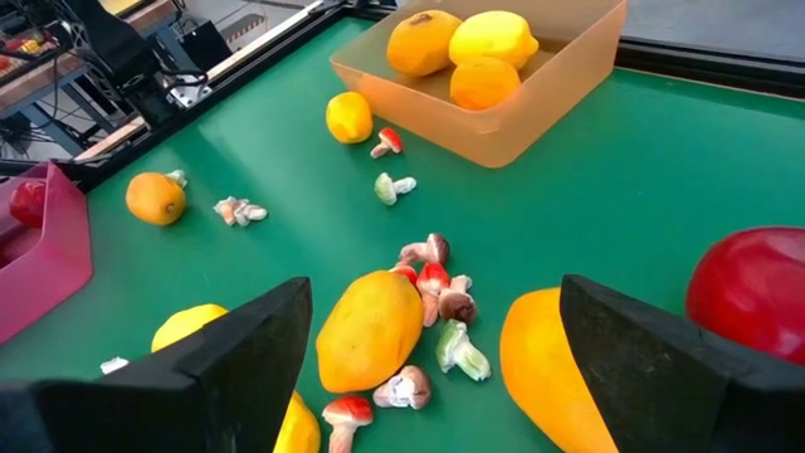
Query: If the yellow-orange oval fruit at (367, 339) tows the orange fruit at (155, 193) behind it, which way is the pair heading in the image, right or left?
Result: right
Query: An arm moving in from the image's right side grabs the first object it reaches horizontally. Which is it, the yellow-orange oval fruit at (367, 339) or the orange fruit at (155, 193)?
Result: the yellow-orange oval fruit
